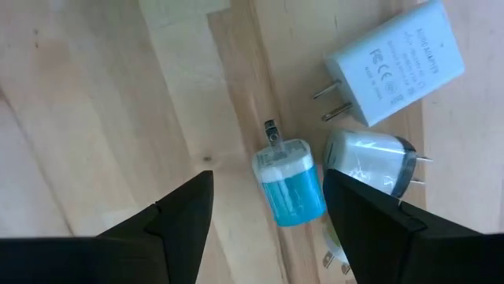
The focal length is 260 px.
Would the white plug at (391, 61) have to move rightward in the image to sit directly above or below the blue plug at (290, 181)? no
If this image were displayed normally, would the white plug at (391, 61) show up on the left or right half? right
